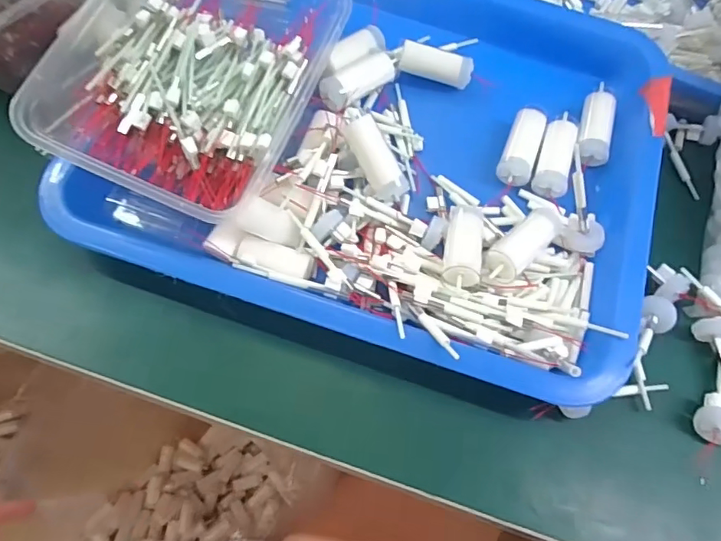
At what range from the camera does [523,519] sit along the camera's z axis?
0.288 metres

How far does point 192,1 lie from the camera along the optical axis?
0.970ft

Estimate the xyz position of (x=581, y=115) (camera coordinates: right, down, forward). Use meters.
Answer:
(0.148, -0.104, 0.336)

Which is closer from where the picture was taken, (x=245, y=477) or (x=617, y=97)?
(x=617, y=97)

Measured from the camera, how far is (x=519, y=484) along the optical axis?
0.295 metres

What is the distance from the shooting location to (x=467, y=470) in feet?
1.004

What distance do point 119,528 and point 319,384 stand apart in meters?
0.718

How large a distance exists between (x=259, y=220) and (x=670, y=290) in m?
0.237

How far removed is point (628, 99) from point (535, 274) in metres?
0.143

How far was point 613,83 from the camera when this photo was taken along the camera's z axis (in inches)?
13.50

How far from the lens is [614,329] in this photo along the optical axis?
0.864 feet

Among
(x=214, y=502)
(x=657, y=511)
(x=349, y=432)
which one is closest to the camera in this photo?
(x=657, y=511)

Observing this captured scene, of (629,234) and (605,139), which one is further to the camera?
(605,139)

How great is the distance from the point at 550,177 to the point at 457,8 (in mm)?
150

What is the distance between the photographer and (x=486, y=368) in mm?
264

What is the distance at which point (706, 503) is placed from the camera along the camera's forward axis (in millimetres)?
256

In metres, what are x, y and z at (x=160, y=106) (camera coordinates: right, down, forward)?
(-0.106, -0.087, 0.272)

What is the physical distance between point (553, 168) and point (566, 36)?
0.361 ft

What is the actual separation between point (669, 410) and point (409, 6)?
30.8 cm

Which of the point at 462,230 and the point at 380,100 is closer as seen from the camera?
the point at 462,230

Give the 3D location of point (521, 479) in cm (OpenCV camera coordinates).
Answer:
(9.1, 11.7, 29.5)

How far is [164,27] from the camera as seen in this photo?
28.4 centimetres

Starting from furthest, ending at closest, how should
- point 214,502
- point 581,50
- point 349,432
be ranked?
point 214,502 → point 581,50 → point 349,432
